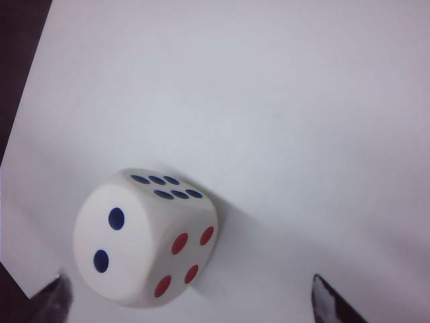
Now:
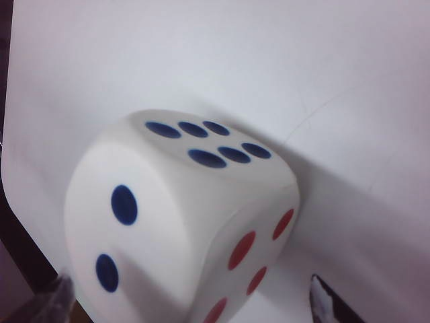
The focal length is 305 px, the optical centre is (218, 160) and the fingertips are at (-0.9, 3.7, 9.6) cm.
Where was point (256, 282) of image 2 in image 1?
[191, 276]
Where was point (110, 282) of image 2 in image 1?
[102, 266]
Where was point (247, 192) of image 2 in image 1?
[184, 211]
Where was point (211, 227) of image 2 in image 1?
[163, 226]
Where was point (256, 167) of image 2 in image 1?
[192, 201]
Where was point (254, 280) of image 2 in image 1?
[190, 273]
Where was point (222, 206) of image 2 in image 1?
[170, 217]
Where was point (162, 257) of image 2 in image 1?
[136, 244]
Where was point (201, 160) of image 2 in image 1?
[160, 195]
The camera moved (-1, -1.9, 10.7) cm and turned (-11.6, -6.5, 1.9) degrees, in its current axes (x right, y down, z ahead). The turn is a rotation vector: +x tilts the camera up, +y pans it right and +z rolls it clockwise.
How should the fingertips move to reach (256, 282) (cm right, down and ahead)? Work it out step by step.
In image 1: (191, 276)
Lens distortion: small
Without the rotation = (191, 276) rotated by (11.6, 6.5, -1.9) degrees = (229, 209)
Shift in y = 209 - 282 = -73 px
Pixels from centre = 209 - 160 = 49 px
Depth = (focal length * move down - pixels from centre * move ahead) / shift = (305 * (-1.9) - 49 * 10.7) / (-73) = (-579.5 - 524.3) / (-73) = -1103.8 / (-73) = 15.1 cm
Right of the camera = (x - centre x) * depth / focal length = (256 - 218) * 15.1 / 305 = 1.9 cm
Down from the camera = (y - centre y) * depth / focal length = (282 - 160) * 15.1 / 305 = 6.0 cm
From the fingertips = (right, down, depth) - fingertips = (1.9, 6.0, 15.1) - (-0.9, 3.7, 9.6) = (2.8, 2.3, 5.5) cm
Between the fingers? no
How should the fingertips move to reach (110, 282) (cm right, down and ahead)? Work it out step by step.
In image 1: (102, 266)
Lens distortion: small
Without the rotation = (102, 266) rotated by (11.6, 6.5, -1.9) degrees = (147, 201)
Shift in y = 201 - 282 = -81 px
Pixels from centre = 201 - 160 = 41 px
Depth = (focal length * move down - pixels from centre * move ahead) / shift = (305 * (-1.9) - 41 * 10.7) / (-81) = (-579.5 - 438.7) / (-81) = -1018.2 / (-81) = 12.6 cm
Right of the camera = (x - centre x) * depth / focal length = (110 - 218) * 12.6 / 305 = -4.5 cm
Down from the camera = (y - centre y) * depth / focal length = (282 - 160) * 12.6 / 305 = 5.0 cm
From the fingertips = (right, down, depth) - fingertips = (-4.5, 5.0, 12.6) - (-0.9, 3.7, 9.6) = (-3.6, 1.3, 3.0) cm
Between the fingers? no
